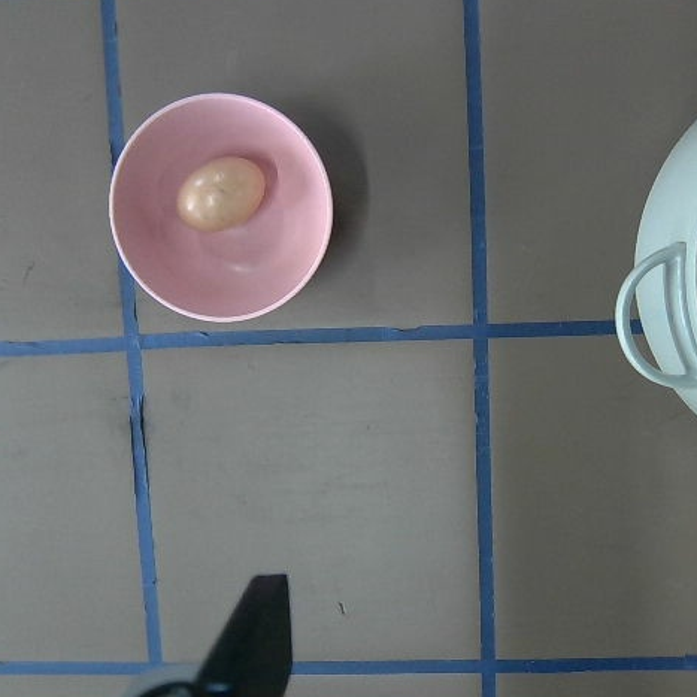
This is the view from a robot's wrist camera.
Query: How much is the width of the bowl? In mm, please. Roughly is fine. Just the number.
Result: 133
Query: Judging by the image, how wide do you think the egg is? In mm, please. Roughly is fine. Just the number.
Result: 58
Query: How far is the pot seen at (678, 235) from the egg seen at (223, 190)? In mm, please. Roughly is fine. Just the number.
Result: 277
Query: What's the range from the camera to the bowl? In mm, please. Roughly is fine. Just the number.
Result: 455
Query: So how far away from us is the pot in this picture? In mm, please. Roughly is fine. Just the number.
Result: 348
